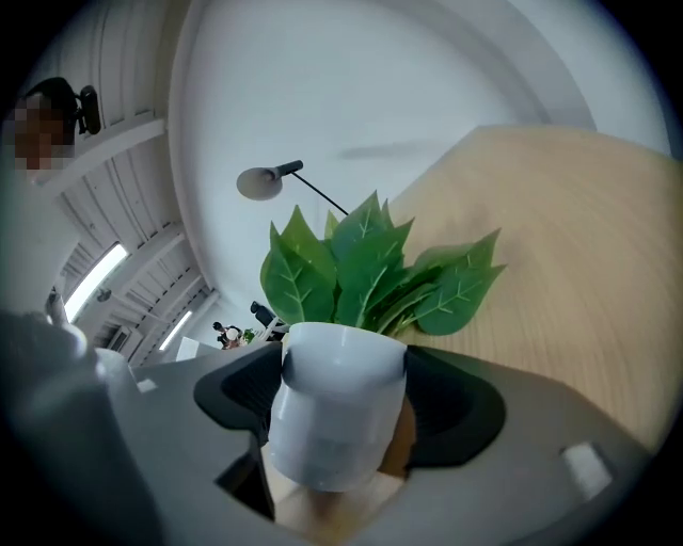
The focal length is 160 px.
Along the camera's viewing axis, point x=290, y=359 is 3.1 inches out.
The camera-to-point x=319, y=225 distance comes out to 39.7 inches.
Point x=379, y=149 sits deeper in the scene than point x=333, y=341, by 21.1 inches.
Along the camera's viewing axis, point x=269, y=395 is 2.7 inches out.
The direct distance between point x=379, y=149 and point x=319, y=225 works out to 22.1 inches.
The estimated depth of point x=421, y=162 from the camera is 22.8 inches.
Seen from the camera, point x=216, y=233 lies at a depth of 60.5 inches.
